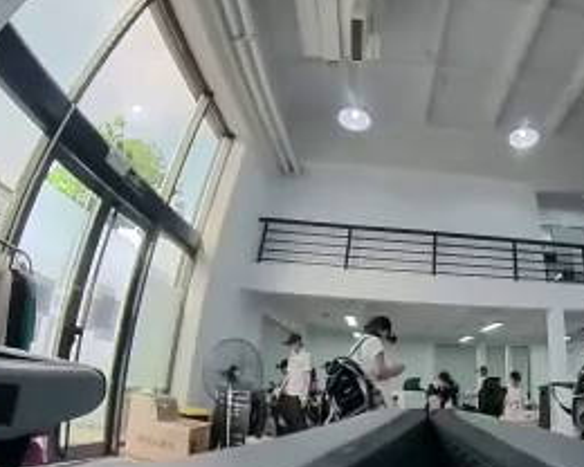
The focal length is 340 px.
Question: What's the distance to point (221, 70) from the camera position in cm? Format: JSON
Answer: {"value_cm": 436}

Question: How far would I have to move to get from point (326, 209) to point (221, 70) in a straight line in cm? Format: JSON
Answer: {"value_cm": 270}

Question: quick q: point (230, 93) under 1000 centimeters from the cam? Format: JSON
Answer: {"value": true}

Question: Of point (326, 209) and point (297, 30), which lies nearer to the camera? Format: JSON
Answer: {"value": "point (297, 30)"}

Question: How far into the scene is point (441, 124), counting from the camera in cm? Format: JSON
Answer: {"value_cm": 562}

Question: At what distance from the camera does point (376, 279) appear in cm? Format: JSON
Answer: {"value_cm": 519}

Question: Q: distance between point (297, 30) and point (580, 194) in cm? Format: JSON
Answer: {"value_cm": 563}

